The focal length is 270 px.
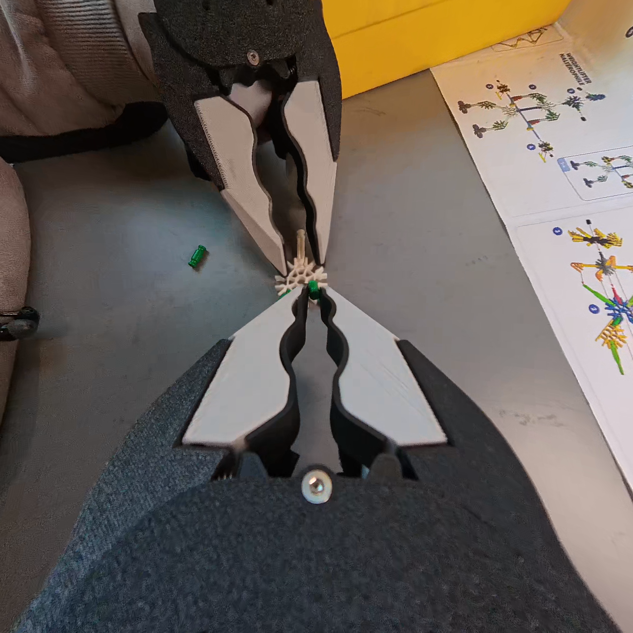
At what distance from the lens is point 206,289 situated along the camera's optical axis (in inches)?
7.74

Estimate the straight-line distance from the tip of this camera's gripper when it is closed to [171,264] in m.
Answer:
0.12

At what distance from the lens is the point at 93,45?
17.2 cm

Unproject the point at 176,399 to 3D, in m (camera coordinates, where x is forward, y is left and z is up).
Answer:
(0.074, 0.039, -0.023)

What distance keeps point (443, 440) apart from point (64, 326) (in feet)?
0.81

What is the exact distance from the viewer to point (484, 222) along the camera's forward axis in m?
0.20

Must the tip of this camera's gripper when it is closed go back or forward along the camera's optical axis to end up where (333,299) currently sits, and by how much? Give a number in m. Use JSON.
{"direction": "back", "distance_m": 0.032}

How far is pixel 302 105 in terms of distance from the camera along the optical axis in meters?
0.15

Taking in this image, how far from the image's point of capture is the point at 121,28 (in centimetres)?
16.4

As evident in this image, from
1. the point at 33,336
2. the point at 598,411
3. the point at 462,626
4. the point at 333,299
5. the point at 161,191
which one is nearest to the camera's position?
the point at 462,626

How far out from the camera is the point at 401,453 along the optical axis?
62 mm

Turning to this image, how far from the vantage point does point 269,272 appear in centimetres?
19.9

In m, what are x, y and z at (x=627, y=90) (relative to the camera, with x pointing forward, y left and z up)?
(0.232, -0.271, 0.197)

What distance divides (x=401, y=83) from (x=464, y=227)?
169 millimetres

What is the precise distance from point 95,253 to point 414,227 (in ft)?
0.82

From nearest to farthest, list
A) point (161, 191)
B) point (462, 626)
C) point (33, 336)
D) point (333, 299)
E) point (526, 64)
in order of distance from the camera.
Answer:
point (462, 626) < point (333, 299) < point (33, 336) < point (161, 191) < point (526, 64)

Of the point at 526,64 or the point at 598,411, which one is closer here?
the point at 598,411

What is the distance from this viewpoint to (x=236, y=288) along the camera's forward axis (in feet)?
0.64

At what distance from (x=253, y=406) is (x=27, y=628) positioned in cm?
4.7

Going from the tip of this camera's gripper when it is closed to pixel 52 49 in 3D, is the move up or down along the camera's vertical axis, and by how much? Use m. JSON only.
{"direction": "up", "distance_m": 0.165}

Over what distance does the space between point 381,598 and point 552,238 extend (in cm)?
25.0

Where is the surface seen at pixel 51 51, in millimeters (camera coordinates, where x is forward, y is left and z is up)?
(179, 178, 178)

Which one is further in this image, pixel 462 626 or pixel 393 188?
pixel 393 188

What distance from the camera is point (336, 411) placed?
7.3 centimetres

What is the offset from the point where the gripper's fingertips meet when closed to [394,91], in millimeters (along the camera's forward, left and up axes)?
(101, -74, 201)

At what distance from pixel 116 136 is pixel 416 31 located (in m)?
0.28

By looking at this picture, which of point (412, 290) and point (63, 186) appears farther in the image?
point (63, 186)
